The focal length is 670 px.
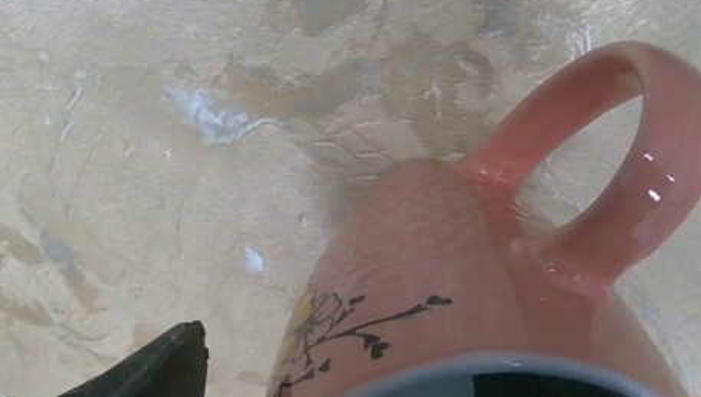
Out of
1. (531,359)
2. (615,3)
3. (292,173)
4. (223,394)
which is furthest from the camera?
(223,394)

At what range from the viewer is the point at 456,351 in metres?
0.098

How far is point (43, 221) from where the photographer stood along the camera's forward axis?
0.656 ft

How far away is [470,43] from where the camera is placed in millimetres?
174

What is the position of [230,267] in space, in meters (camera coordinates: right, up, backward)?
(-0.037, -0.022, -0.206)

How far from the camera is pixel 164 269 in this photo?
20.7 cm

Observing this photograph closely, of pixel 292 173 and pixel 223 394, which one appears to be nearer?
pixel 292 173

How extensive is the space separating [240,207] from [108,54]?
0.055 metres

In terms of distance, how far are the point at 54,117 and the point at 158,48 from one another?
3.7cm

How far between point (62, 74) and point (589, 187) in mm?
149

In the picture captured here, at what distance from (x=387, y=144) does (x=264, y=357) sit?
8.7 centimetres

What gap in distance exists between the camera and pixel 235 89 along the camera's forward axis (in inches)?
7.12

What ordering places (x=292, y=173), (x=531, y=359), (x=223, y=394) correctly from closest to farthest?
(x=531, y=359) → (x=292, y=173) → (x=223, y=394)

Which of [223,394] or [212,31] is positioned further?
[223,394]

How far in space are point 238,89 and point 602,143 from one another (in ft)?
0.329

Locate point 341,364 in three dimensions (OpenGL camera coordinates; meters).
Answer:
(-0.002, -0.027, -0.105)

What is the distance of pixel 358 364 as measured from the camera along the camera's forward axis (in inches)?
4.02

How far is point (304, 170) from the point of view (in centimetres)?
19.1

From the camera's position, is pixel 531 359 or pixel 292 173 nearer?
pixel 531 359

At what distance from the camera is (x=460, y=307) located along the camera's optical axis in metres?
0.106

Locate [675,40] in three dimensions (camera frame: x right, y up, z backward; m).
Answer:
(0.083, 0.040, -0.173)

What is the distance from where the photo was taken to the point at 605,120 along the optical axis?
183 mm

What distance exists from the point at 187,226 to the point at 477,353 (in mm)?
124
